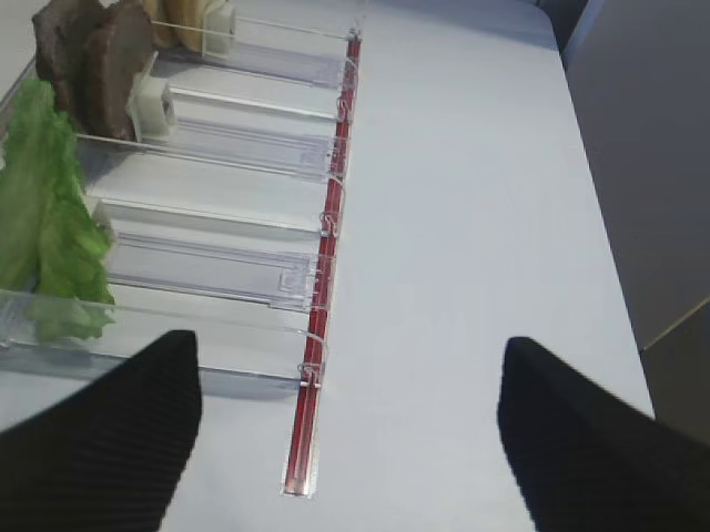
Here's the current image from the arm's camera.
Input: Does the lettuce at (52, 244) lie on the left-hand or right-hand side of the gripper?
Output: Left.
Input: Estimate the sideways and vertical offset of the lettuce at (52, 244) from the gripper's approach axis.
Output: 145 mm left / 26 mm down.
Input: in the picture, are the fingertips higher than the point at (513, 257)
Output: No.
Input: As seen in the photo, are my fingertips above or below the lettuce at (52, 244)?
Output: Below.
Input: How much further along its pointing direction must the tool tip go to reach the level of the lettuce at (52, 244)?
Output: Around 141 mm.
